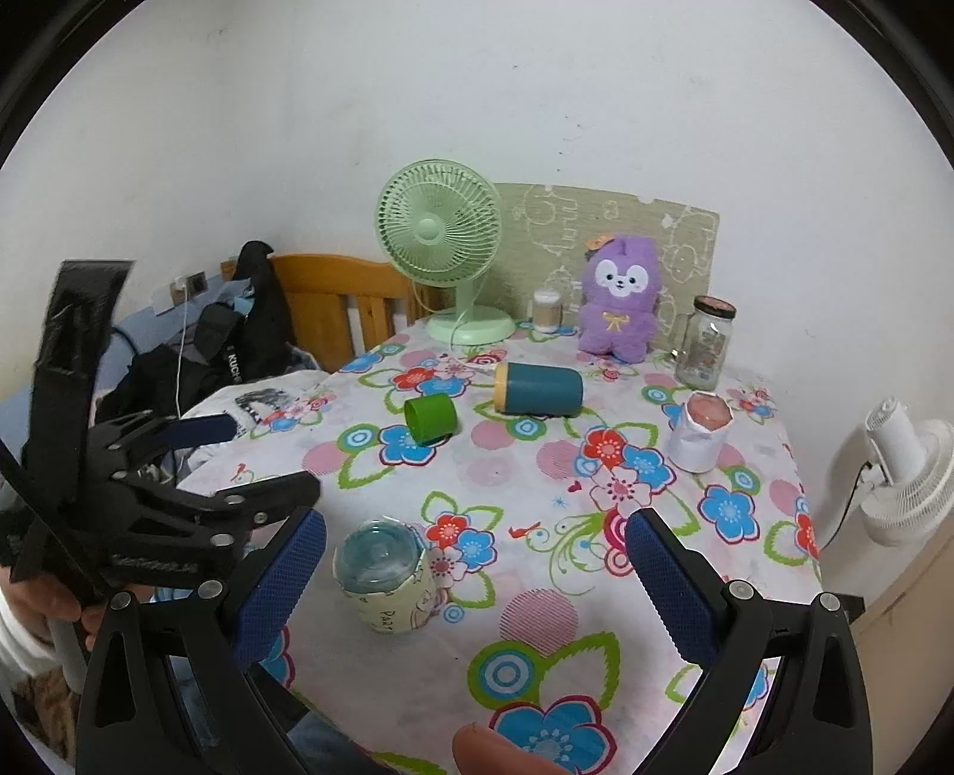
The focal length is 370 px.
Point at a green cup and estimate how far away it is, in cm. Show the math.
Pixel: (429, 415)
Endpoints: (425, 396), (436, 441)
Size in the image = √((436 - 425)² + (441 - 396)²) = 46 px
Real size ≈ 5.2 cm
Distance = focal length × real size / size in the image = 370 × 5.2 / 46 = 41.8 cm
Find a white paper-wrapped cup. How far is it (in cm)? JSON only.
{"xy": [693, 448], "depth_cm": 34.8}
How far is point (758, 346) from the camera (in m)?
0.547
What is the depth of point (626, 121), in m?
0.459
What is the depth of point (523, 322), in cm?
74.6
